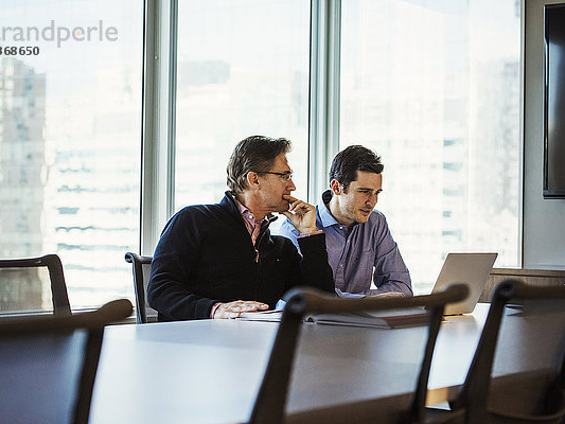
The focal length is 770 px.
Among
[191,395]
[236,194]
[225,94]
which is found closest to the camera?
[191,395]

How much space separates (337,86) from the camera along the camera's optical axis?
526 cm

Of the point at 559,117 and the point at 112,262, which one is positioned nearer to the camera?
the point at 112,262

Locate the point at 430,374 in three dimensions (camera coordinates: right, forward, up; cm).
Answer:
(30, 156, -33)

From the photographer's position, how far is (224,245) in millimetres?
3036

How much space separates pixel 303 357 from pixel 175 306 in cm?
170

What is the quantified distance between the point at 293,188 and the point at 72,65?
4.32 feet

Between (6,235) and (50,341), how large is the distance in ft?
8.93

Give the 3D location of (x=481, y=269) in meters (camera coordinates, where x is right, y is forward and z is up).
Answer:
(0.70, 2.72, -0.20)

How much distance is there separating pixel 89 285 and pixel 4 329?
3057mm

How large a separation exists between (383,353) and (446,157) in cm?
377

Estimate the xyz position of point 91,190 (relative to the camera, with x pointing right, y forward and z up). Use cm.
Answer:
(-95, 380, 11)

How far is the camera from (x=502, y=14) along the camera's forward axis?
4.86 metres

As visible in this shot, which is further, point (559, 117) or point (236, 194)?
point (559, 117)

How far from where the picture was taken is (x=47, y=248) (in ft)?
11.8

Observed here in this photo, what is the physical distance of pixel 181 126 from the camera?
4.21 meters

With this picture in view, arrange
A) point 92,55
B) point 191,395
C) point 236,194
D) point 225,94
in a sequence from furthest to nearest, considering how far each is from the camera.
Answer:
point 225,94
point 92,55
point 236,194
point 191,395

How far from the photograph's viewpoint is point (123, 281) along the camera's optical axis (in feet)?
12.9

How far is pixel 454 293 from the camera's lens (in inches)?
48.3

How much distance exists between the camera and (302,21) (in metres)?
5.11

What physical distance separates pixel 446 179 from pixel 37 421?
4.28 meters

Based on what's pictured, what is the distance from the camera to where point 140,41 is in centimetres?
403
